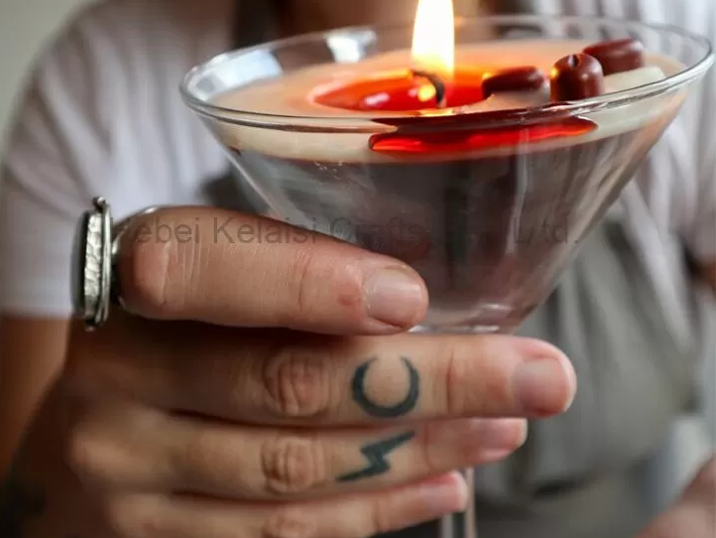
Of the spot at (413, 506) and the candle located at (440, 90), the lower depth value goes to the candle located at (440, 90).
The picture puts the spot at (384, 289) at a depth of 26 centimetres.
From the lens, the coffee bean located at (514, 80) is about 26 centimetres away.
